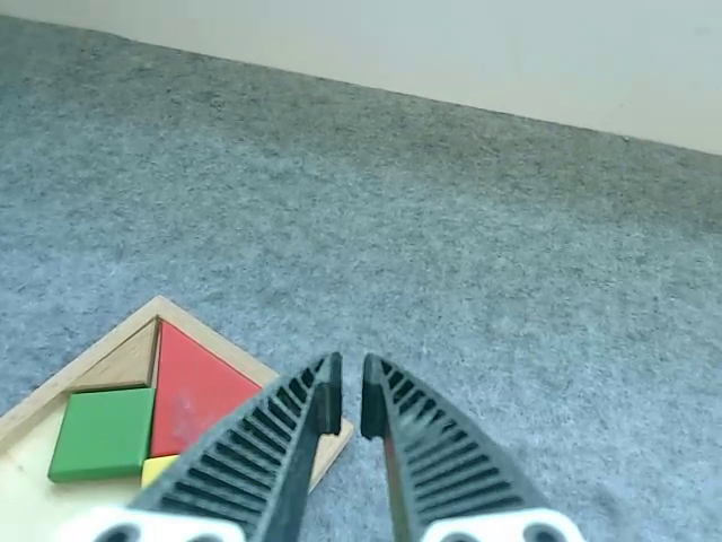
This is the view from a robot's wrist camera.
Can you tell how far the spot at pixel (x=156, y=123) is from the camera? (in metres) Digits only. 0.364
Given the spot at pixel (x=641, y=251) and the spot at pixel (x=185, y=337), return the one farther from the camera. spot at pixel (x=641, y=251)
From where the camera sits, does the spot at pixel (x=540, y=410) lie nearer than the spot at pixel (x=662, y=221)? Yes
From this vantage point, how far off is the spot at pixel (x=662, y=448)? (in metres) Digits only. 0.230
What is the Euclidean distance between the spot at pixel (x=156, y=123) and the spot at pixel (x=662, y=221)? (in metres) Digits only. 0.354
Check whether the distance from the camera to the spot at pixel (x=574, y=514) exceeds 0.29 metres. No
